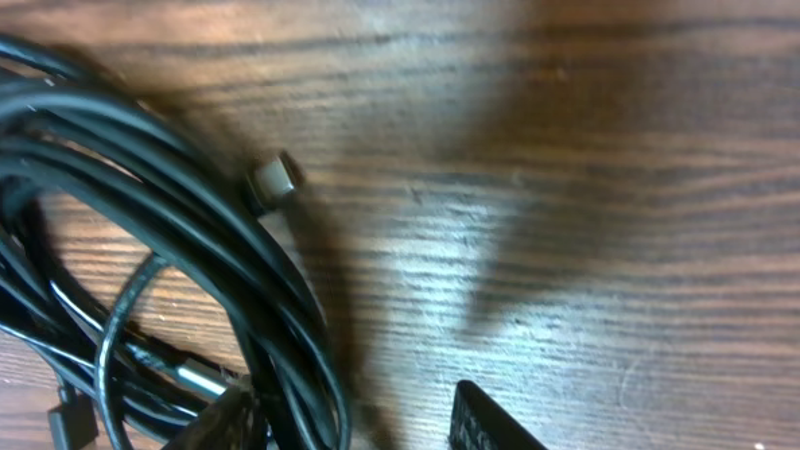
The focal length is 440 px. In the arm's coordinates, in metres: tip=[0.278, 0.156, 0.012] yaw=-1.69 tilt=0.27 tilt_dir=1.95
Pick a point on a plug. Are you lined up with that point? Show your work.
Plug: pixel (74, 431)
Going straight down, the gripper lands at: (385, 330)
Offset right in the picture ~ -0.126 m
Offset up in the picture ~ -0.080 m
Picture right, in the arm's axes = (cos(yaw), sin(yaw)) = (cos(-1.69), sin(-1.69)) = (-0.119, -0.993)
Picture up, in the arm's axes = (-sin(yaw), cos(yaw)) = (0.993, -0.119)
Move = offset right * picture right + offset up * picture up = -0.126 * (-0.119, -0.993) + (-0.080) * (0.993, -0.119) = (-0.064, 0.135) m
Target = tip + move = (0.278, 0.156) + (-0.064, 0.135) = (0.214, 0.291) m
Distance to move = sqrt((-0.064)**2 + 0.135**2) = 0.149 m
Lined up (within 0.02 m)? 0.149 >= 0.02, so no
